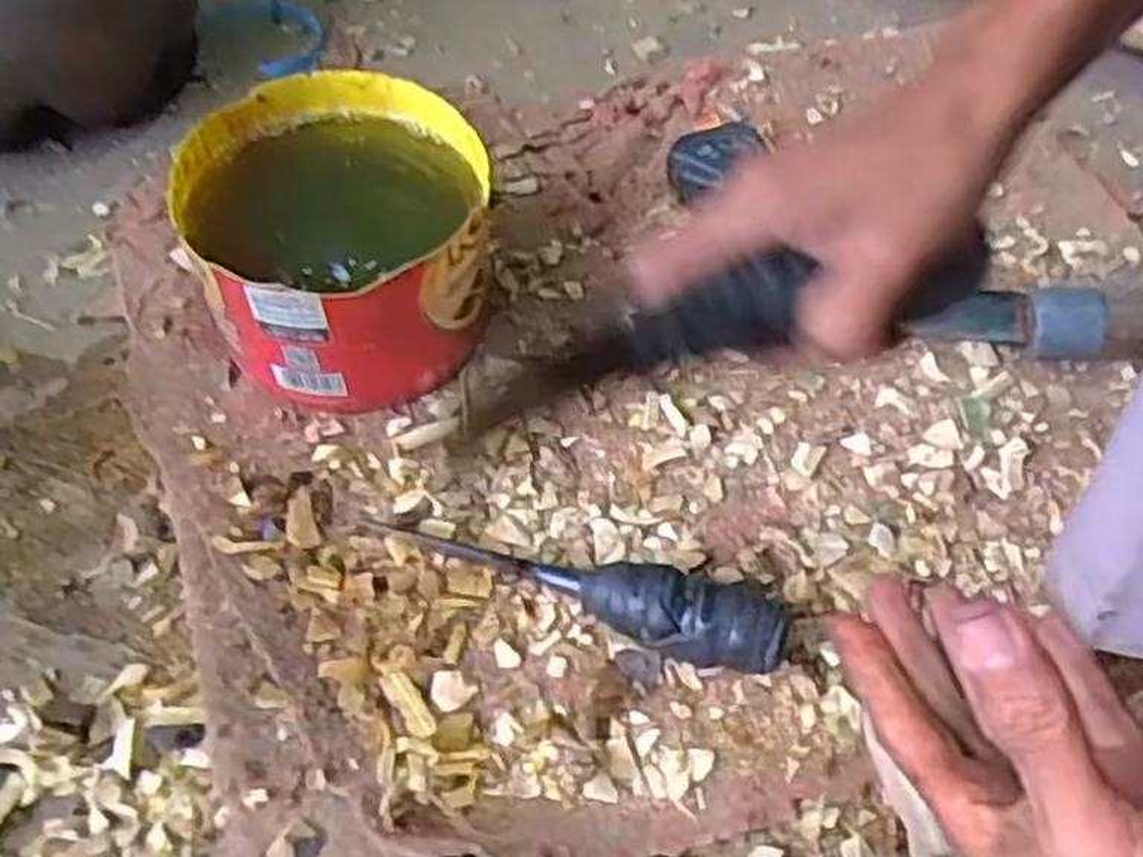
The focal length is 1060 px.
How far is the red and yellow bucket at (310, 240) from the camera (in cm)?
55.1
